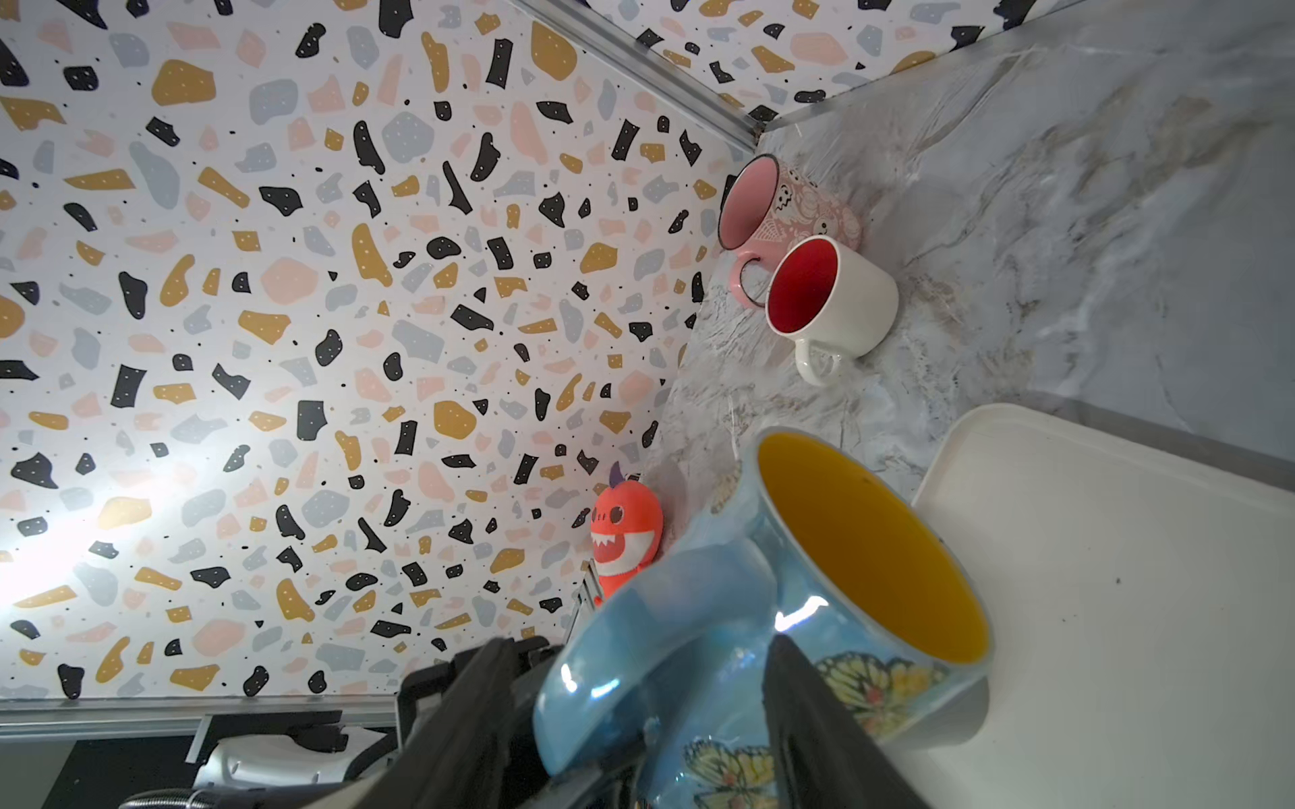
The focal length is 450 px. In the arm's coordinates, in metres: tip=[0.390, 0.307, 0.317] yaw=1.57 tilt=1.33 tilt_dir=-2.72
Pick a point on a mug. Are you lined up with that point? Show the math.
Mug: pixel (875, 685)
Going straight down, the gripper lands at: (664, 663)
Error right in the image ~ 0.010 m
Error up in the image ~ -0.002 m
Image right, in the arm's axes = (cos(yaw), sin(yaw)) = (cos(1.57), sin(1.57)) = (0.001, 1.000)
Image up, in the arm's axes = (-sin(yaw), cos(yaw)) = (-1.000, 0.001)
Move = error right * image right + error up * image up = 0.010 * (0.001, 1.000) + (-0.002) * (-1.000, 0.001) = (0.002, 0.010) m
Target = tip + move = (0.390, 0.307) + (0.002, 0.010) = (0.392, 0.317) m
Distance to move = sqrt(0.002**2 + 0.010**2) = 0.010 m
Lined up (within 0.02 m)? 0.010 < 0.02, so yes
